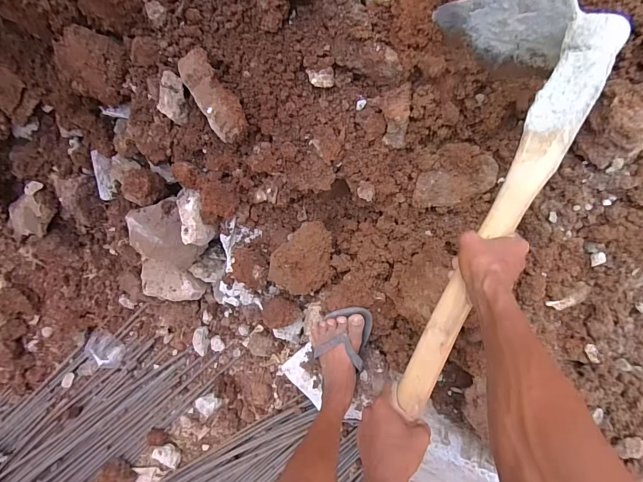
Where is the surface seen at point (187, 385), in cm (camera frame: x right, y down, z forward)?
(-39.4, 42.5, 107.2)

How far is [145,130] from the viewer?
2.644 feet

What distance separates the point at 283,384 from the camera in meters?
1.015

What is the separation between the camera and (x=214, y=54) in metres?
0.727

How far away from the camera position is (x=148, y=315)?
1.108 m

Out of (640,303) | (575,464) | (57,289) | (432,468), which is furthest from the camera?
(57,289)

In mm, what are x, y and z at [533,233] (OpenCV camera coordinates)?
(364, -13, 627)

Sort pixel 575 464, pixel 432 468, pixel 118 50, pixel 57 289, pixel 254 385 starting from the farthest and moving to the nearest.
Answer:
1. pixel 57 289
2. pixel 254 385
3. pixel 118 50
4. pixel 432 468
5. pixel 575 464

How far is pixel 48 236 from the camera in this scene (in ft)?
3.520

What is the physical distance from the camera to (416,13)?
1.965 ft

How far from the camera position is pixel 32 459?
110.4 cm

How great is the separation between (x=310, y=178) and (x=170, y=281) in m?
0.529

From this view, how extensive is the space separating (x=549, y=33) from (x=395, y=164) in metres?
0.301

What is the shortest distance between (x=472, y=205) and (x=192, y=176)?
563 mm

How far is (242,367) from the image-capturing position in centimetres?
104.8

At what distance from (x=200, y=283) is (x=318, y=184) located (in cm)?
47.0

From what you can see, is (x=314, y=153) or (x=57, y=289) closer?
(x=314, y=153)

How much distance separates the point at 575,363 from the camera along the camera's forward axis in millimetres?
614

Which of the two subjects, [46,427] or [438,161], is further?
[46,427]

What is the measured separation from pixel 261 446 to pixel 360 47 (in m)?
1.011

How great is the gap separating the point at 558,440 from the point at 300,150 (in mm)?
590

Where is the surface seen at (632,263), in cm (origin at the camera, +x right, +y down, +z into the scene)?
(50.5, 3.7, 59.2)
